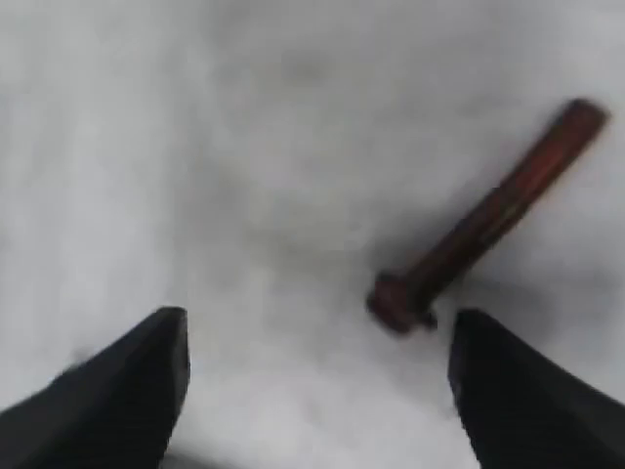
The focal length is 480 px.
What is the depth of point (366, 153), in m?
0.128
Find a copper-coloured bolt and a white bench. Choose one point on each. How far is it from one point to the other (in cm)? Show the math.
Copper-coloured bolt: pixel (488, 215), depth ≈ 12.2 cm
White bench: pixel (244, 117), depth ≈ 13.5 cm
Gap across the image ≈ 6.9 cm
Depth gap = 13.5 − 12.2 = 1.3 cm
Distance = √(gap across the image² + depth gap²) = √(6.9² + 1.3²) = 7.0 cm
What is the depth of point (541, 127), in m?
0.117
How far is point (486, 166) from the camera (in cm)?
12.2
